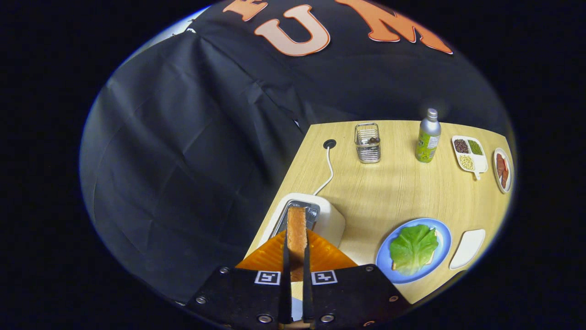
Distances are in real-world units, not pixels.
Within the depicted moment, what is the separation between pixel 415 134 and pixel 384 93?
0.819 feet

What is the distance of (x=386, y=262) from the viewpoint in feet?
0.79

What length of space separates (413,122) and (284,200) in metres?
0.59

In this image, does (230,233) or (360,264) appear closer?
(360,264)

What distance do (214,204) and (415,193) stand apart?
0.90 metres

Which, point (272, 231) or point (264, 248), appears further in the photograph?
point (272, 231)

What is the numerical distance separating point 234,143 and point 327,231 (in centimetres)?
75.2

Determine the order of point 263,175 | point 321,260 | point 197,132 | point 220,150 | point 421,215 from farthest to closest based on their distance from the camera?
1. point 263,175
2. point 220,150
3. point 197,132
4. point 421,215
5. point 321,260

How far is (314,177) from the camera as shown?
534mm

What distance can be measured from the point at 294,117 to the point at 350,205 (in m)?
0.78

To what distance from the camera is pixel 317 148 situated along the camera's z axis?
2.013 ft

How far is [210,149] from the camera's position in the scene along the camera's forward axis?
697 mm

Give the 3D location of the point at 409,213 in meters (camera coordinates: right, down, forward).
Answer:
(0.296, 0.128, 0.300)

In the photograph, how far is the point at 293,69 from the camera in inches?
23.96

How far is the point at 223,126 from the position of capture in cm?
73.3

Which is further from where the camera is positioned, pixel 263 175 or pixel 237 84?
pixel 263 175

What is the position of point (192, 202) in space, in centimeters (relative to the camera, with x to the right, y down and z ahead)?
(-54.6, 19.1, 63.5)

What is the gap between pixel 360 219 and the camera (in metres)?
0.37

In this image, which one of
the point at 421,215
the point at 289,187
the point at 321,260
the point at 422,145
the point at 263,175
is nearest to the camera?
the point at 321,260

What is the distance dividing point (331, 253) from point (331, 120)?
0.94 metres

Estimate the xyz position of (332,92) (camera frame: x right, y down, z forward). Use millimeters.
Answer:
(184, -464, 667)

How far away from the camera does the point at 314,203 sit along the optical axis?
27.6cm

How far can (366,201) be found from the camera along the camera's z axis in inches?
15.36
